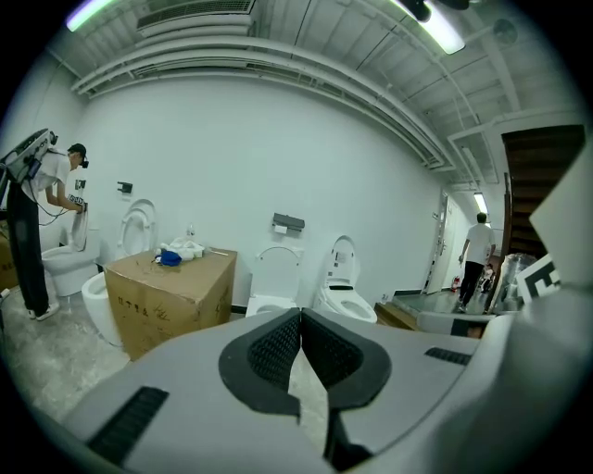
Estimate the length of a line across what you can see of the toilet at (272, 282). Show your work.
Real span ≈ 35.4 cm
Edges: (252, 279), (297, 287)
Span in the image = sqrt((297 - 252)^2 + (287 - 279)^2) = 46 px
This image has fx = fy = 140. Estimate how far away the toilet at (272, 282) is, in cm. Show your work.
Depth = focal length * real span / span in the image = 140 * 35.4 / 46 = 107.7 cm
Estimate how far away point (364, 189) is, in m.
1.457
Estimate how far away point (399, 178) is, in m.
1.593
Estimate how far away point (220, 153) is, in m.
1.047
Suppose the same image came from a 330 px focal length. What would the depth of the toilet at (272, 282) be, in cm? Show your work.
Depth = focal length * real span / span in the image = 330 * 35.4 / 46 = 254.0 cm
